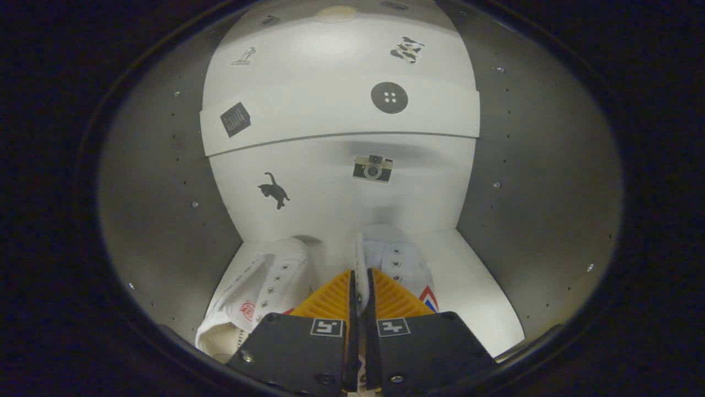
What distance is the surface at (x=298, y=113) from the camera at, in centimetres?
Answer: Approximately 15.1 centimetres.
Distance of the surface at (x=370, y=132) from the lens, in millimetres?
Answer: 169 millimetres.
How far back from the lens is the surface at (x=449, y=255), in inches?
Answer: About 8.1 inches from the camera.
